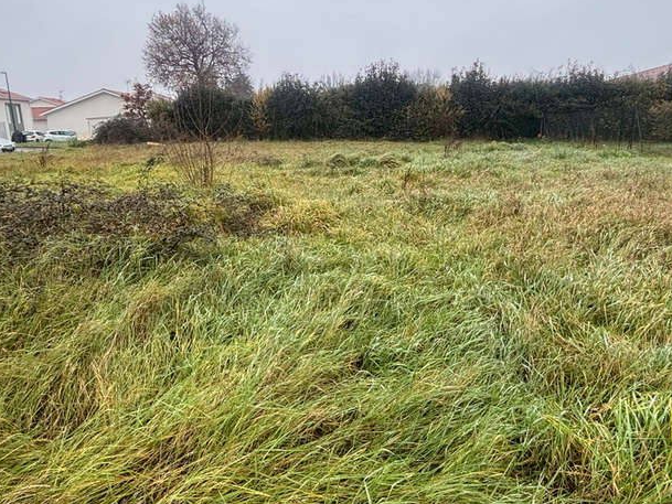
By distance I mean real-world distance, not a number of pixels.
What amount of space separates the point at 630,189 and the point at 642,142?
1015 centimetres

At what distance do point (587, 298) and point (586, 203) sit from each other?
102 inches

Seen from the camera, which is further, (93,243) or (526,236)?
(526,236)

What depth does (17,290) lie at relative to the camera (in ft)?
7.73

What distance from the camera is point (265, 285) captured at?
271 cm

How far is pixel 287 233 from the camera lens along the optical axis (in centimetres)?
379

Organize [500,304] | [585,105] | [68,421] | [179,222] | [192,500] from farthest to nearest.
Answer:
[585,105], [179,222], [500,304], [68,421], [192,500]

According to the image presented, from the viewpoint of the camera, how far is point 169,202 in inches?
158

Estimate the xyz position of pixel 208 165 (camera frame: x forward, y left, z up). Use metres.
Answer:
(6.06, 1.84, 1.25)

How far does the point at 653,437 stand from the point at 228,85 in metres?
25.5

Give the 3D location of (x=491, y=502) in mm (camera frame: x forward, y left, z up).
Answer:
(1295, -465, -746)

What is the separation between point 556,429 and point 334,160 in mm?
7788

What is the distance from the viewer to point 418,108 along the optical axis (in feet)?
55.4

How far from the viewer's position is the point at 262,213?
14.4 feet

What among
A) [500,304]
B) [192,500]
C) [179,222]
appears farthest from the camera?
[179,222]

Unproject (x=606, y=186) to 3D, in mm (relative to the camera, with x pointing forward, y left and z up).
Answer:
(5695, -3630, 893)

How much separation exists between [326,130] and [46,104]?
42664 mm

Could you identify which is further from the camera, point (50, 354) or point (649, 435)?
point (50, 354)

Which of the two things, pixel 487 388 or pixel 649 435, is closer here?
pixel 649 435

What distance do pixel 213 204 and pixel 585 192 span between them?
444cm

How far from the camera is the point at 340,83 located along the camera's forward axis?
18.4 meters

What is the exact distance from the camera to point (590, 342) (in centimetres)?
199

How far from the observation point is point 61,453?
4.59ft
